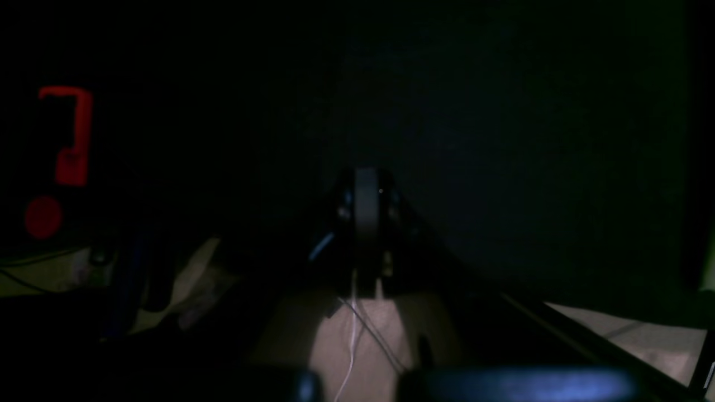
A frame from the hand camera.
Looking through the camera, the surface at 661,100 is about 16.7 cm away.
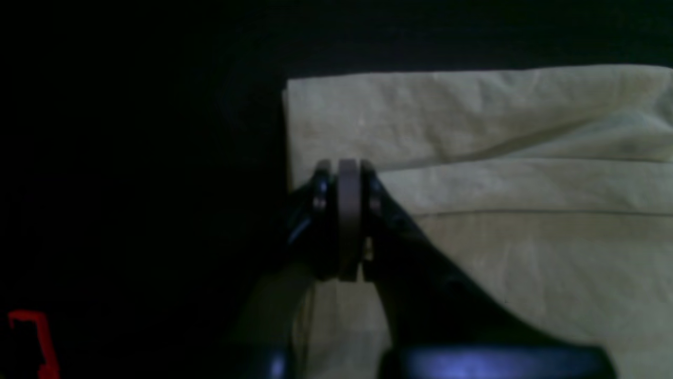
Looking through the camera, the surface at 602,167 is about 15.5 cm away.
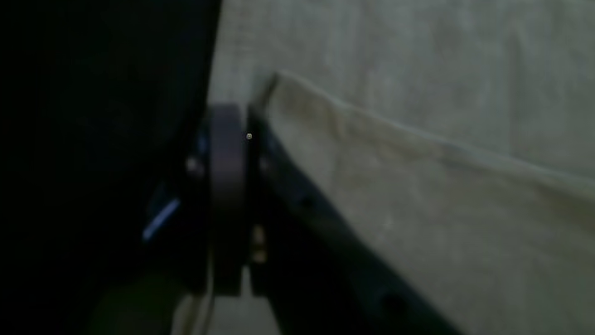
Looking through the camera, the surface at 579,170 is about 20.4 cm away.
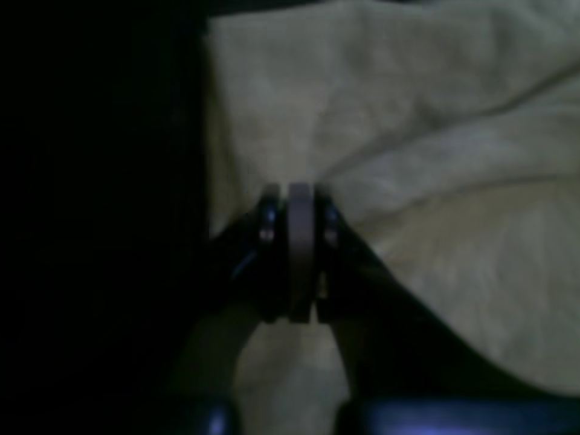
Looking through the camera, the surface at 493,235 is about 13.5 cm away.
